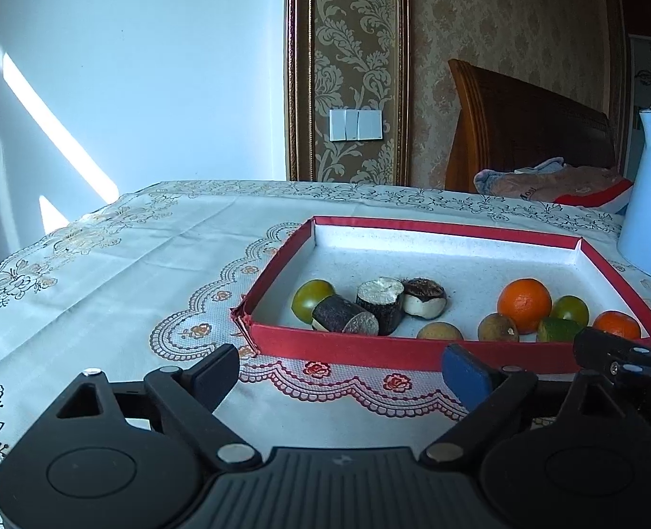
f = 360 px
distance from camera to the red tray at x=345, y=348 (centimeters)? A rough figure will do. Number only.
21

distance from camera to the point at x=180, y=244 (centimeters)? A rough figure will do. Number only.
41

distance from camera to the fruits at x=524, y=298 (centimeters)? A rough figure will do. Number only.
23

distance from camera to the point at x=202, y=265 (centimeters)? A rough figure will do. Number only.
36

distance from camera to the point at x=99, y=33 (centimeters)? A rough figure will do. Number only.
61

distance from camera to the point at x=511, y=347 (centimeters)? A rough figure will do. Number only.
19

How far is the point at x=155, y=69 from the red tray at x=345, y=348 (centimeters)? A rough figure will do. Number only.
86

